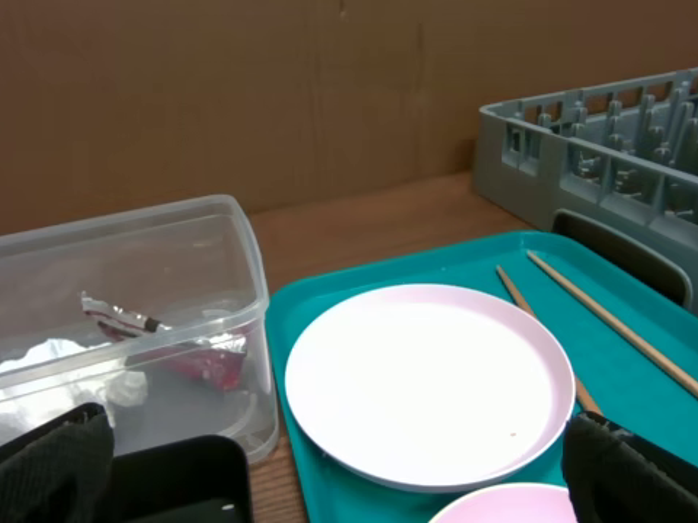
1. am i right that the point at 390,326 is further from camera than the point at 626,471
True or false?
true
2. How much is the distance from the point at 564,26 to the point at 44,23?
about 621 mm
3. Farther one, the point at 44,23 or the point at 564,26?
the point at 564,26
4. Let me check the distance from the point at 390,326 to the point at 518,87.
about 446 mm
